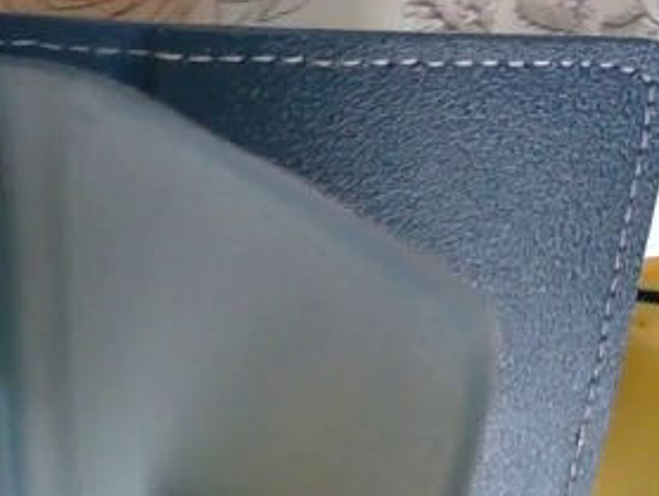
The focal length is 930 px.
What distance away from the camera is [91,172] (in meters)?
0.088

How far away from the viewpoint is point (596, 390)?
124mm

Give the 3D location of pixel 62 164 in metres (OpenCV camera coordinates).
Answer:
(-0.027, -0.008, 0.092)

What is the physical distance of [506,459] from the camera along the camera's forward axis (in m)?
0.127

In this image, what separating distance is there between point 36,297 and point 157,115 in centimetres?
3.0

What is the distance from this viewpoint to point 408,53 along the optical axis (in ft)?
0.327

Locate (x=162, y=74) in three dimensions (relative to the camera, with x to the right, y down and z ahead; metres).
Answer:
(-0.017, -0.018, 0.095)

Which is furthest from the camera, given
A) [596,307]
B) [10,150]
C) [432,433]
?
[596,307]

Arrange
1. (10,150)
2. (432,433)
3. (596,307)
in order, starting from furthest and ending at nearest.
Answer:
(596,307) → (10,150) → (432,433)

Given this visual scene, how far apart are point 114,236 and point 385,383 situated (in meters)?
0.037

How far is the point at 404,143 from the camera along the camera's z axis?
0.103 m

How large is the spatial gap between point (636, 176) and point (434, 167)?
2.6 centimetres

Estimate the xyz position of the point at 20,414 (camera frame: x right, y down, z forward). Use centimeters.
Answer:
(-3.7, 2.0, 10.9)

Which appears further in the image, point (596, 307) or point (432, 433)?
point (596, 307)

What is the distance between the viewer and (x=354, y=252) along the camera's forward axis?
6.3cm

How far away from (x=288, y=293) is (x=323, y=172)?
0.113 ft

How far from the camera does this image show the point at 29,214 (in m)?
0.097

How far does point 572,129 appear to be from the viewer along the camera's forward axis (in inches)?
4.22

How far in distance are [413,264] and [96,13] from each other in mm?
60

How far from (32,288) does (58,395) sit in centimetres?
1.3

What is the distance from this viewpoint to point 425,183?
0.106 meters

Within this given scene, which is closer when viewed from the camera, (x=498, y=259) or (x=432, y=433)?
(x=432, y=433)
